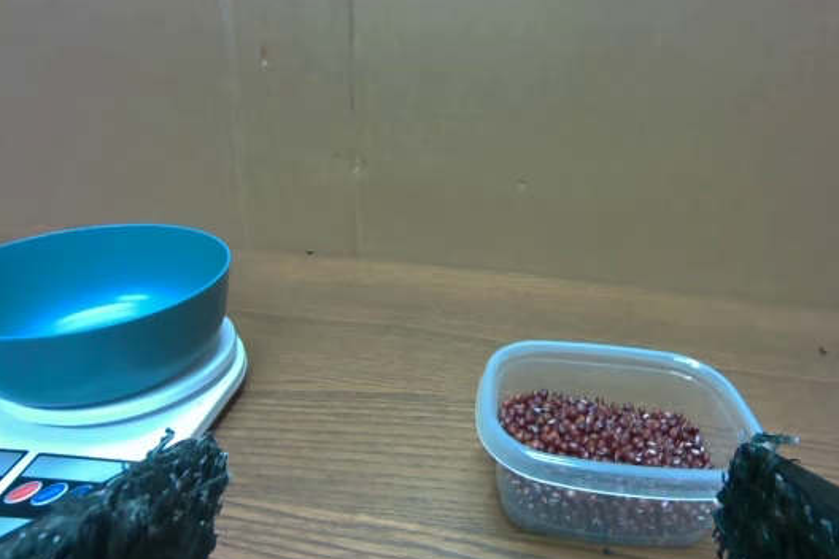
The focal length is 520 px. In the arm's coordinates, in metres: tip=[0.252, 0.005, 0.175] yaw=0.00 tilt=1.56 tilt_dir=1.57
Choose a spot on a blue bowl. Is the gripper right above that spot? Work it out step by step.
Blue bowl: at (99, 297)
Where the gripper would land: below the picture
Error right in the picture ≈ -0.286 m
Error up in the picture ≈ 0.279 m
Picture right, in the arm's axes = (cos(yaw), sin(yaw)) = (cos(0.00), sin(0.00)) = (1.000, 0.000)
Picture up, in the arm's axes = (-sin(yaw), cos(yaw)) = (0.000, 1.000)
Move = error right * picture right + error up * picture up = -0.286 * (1.000, 0.000) + 0.279 * (0.000, 1.000) = (-0.286, 0.279) m
New position = tip + move = (0.252, 0.005) + (-0.286, 0.279) = (-0.034, 0.284) m
Length of the move = sqrt((-0.286)^2 + 0.279^2) = 0.400 m
Lined up (within 0.02 m)? 0.400 >= 0.02, so no
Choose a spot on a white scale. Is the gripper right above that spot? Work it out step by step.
White scale: at (113, 431)
Where the gripper would land: below the picture
Error right in the picture ≈ -0.211 m
Error up in the picture ≈ 0.169 m
Picture right, in the arm's axes = (cos(yaw), sin(yaw)) = (cos(0.00), sin(0.00)) = (1.000, 0.000)
Picture up, in the arm's axes = (-sin(yaw), cos(yaw)) = (0.000, 1.000)
Move = error right * picture right + error up * picture up = -0.211 * (1.000, 0.000) + 0.169 * (0.000, 1.000) = (-0.211, 0.169) m
New position = tip + move = (0.252, 0.005) + (-0.211, 0.169) = (0.041, 0.174) m
Length of the move = sqrt((-0.211)^2 + 0.169^2) = 0.270 m
Lined up (within 0.02 m)? 0.270 >= 0.02, so no
